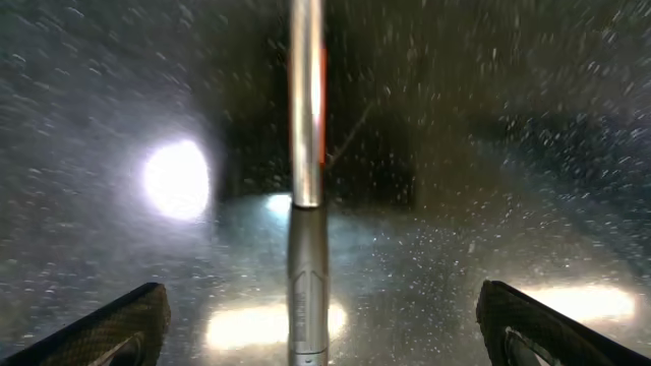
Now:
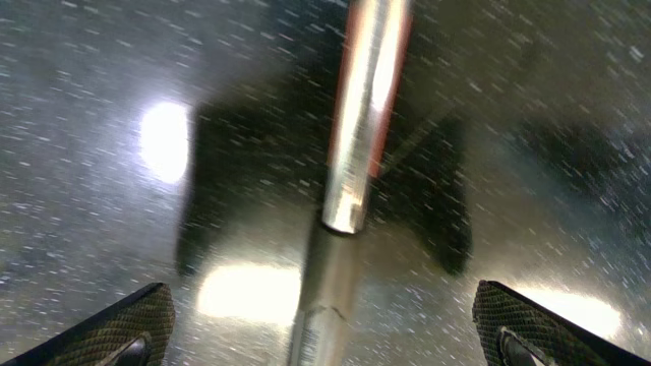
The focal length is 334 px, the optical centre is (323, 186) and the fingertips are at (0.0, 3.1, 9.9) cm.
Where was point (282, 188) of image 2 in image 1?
[261, 184]
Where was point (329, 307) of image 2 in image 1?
[309, 271]
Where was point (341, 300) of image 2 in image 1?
[317, 264]
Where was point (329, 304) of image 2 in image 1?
[308, 269]
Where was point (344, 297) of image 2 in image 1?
[319, 261]
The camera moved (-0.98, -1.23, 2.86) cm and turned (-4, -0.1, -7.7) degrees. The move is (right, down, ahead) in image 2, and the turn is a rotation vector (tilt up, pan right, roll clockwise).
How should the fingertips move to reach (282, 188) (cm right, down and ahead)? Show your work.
In image 1: (261, 184)
Lens distortion: small
Without the rotation = (261, 184) rotated by (4, 0.1, 7.7) degrees = (264, 152)
Parallax in y = 152 - 188 = -36 px
Pixels from centre = 152 - 186 = -34 px
Depth = (focal length · move down - pixels from centre · move ahead) / parallax = (334 · (-1.23) - (-34) · 2.86) / (-36) = (-410.82 - (-97.24)) / (-36) = -313.58 / (-36) = 8.7 cm
Right of the camera = (x - centre x) · depth / focal length = (282 - 323) · 8.7 / 334 = -1.1 cm
Down from the camera = (y - centre y) · depth / focal length = (188 - 186) · 8.7 / 334 = 0.1 cm
Offset = (right, down, depth) - fingertips = (-1.1, 0.1, 8.7) - (0.0, 3.1, 9.9) = (-1.1, -3.0, -1.2) cm
Between the fingers? no
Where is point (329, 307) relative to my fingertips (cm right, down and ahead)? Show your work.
In image 1: (309, 271)
Lens distortion: small
Without the rotation = (309, 271) rotated by (4, 0.1, 7.7) degrees = (300, 244)
Parallax in y = 244 - 307 = -63 px
Pixels from centre = 244 - 186 = 58 px
Depth = (focal length · move down - pixels from centre · move ahead) / parallax = (334 · (-1.23) - 58 · 2.86) / (-63) = (-410.82 - 165.88) / (-63) = -576.7 / (-63) = 9.2 cm
Right of the camera = (x - centre x) · depth / focal length = (329 - 323) · 9.2 / 334 = 0.2 cm
Down from the camera = (y - centre y) · depth / focal length = (307 - 186) · 9.2 / 334 = 3.3 cm
Offset = (right, down, depth) - fingertips = (0.2, 3.3, 9.2) - (0.0, 3.1, 9.9) = (0.2, 0.2, -0.7) cm
Between the fingers? yes
